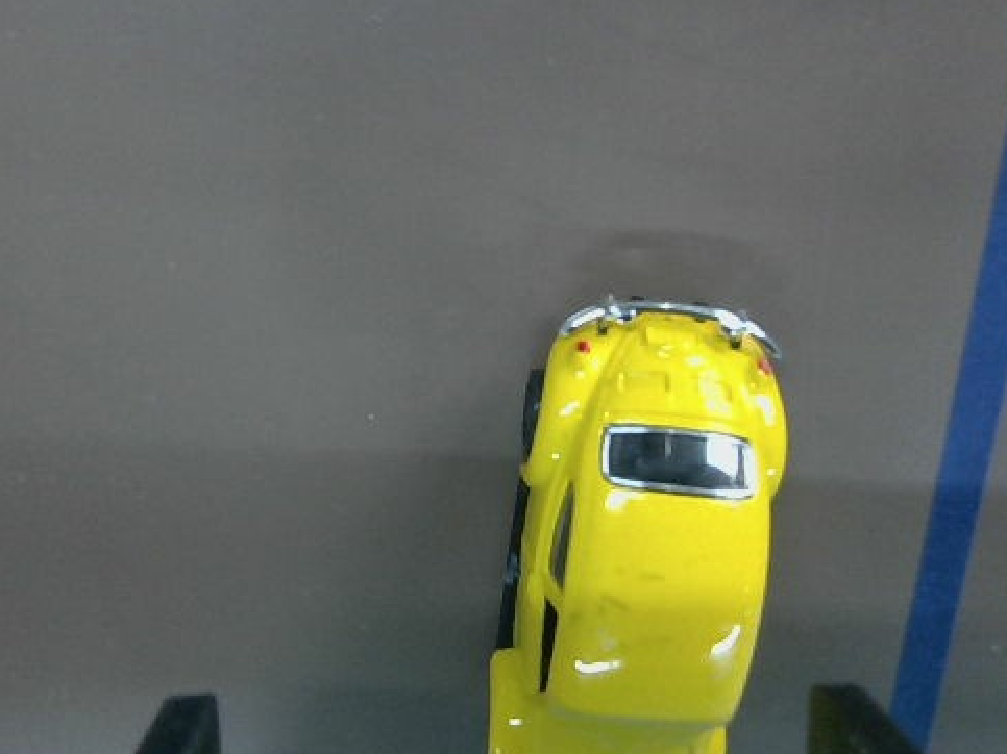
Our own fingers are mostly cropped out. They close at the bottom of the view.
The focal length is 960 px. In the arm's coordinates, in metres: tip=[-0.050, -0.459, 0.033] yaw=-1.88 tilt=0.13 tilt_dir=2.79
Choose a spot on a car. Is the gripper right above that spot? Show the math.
Car: at (655, 430)
Spot straight below the gripper: (496, 604)
Offset right in the image ≈ 0.026 m
Offset up in the image ≈ 0.045 m
Image right, in the arm's axes = (cos(yaw), sin(yaw)) = (cos(-1.88), sin(-1.88)) = (-0.304, -0.953)
Image up, in the arm's axes = (-sin(yaw), cos(yaw)) = (0.953, -0.304)
Move = offset right × image right + offset up × image up = 0.026 × (-0.304, -0.953) + 0.045 × (0.953, -0.304) = (0.035, -0.038) m
New position = tip + move = (-0.050, -0.459) + (0.035, -0.038) = (-0.015, -0.497) m
Length of the move = √(0.035² + (-0.038)²) = 0.052 m
Lined up (within 0.02 m)? 0.052 ≥ 0.02, so no
